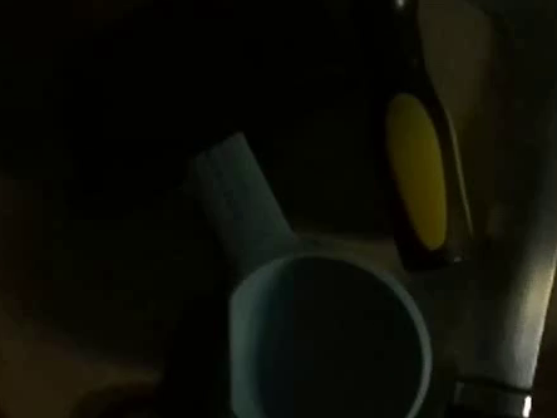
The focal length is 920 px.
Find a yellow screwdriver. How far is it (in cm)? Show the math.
Pixel: (419, 133)
Edges: (355, 28), (418, 15)
Size in the image = √((418 − 355)² + (28 − 15)²) = 64 px
Actual size ≈ 2.1 cm
Depth = focal length × actual size ÷ size in the image = 920 × 2.1 ÷ 64 = 30.2 cm
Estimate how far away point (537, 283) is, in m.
0.304
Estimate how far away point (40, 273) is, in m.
0.350
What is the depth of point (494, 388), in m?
0.289
